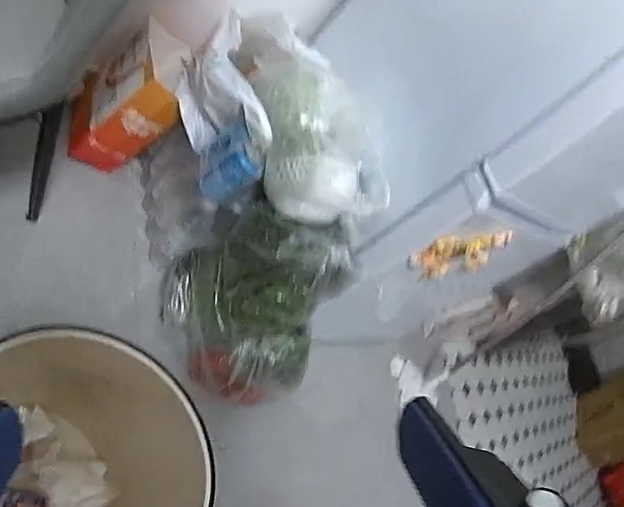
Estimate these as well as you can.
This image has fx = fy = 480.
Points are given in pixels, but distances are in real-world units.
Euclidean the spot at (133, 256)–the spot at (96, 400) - 500 millimetres
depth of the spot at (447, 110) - 733 millimetres
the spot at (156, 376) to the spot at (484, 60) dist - 640 millimetres
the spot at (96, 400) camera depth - 470 millimetres
